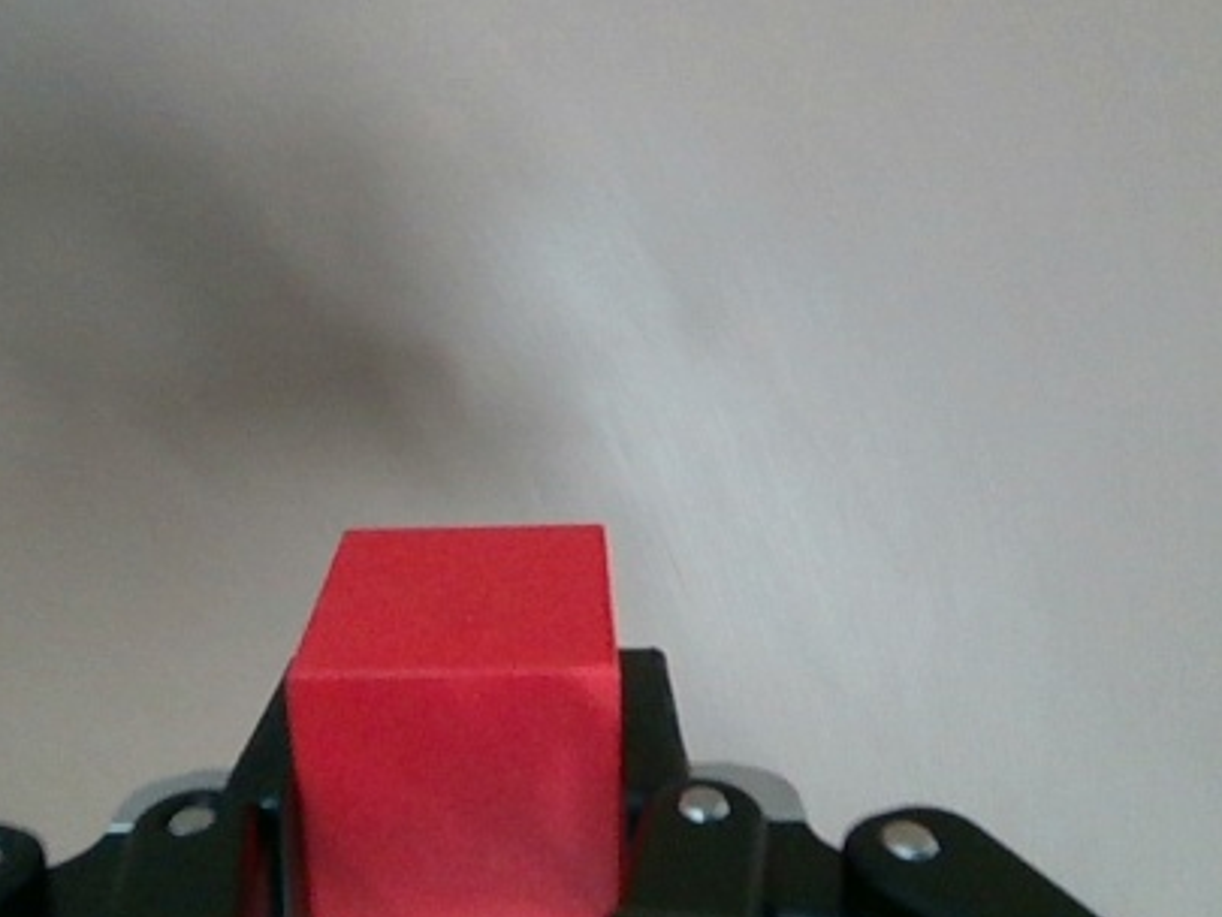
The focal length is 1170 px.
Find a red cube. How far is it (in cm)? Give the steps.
Position in the image: (457, 674)
Edges: (294, 734), (620, 734)
Apparent size = 620 − 294 = 326 px
Real size ≈ 3.4 cm
Distance = focal length × real size / apparent size = 1170 × 3.4 / 326 = 12.2 cm
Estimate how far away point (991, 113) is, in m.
0.253
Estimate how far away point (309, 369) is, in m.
0.244
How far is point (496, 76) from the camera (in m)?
0.244
